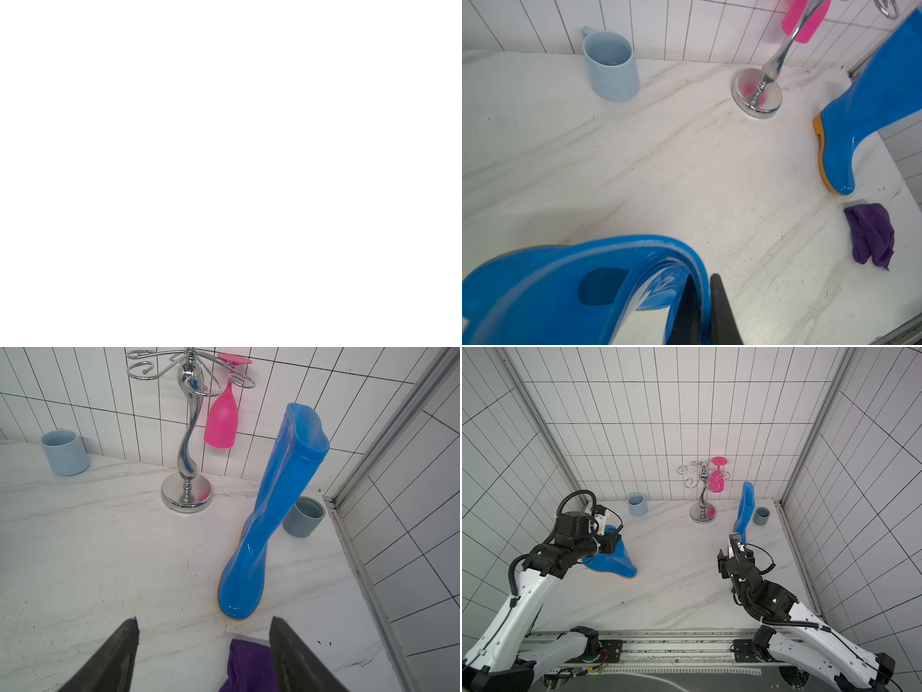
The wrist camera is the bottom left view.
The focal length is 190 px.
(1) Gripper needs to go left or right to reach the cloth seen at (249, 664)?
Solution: right
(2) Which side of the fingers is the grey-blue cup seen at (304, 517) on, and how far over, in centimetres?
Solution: right: 22.4
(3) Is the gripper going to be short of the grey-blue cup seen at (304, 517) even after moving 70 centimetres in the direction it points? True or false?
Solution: false
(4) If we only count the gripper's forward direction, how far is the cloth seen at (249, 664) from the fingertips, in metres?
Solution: 0.105
